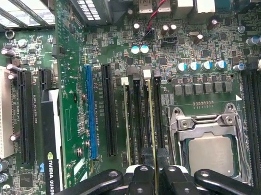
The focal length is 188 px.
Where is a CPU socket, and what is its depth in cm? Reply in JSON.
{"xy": [209, 150], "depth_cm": 18.3}
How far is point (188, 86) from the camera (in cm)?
18.7
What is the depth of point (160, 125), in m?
0.19
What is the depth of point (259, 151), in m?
0.19
